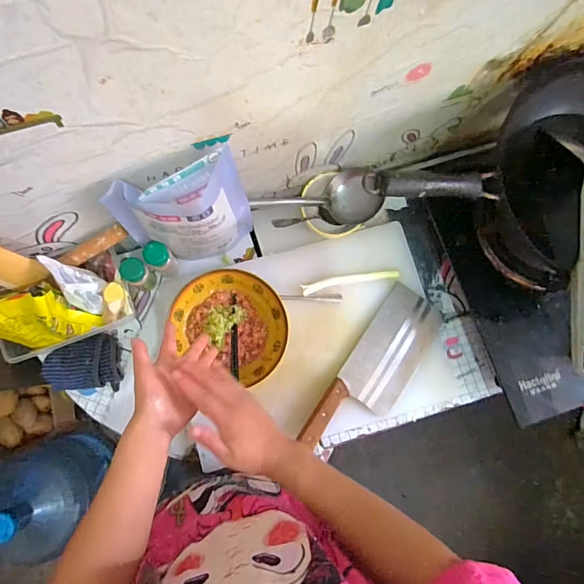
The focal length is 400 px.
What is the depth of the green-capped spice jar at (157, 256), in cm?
67.2
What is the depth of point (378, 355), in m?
0.66
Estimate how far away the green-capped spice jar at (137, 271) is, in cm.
65.6
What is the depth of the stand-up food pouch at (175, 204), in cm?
58.3
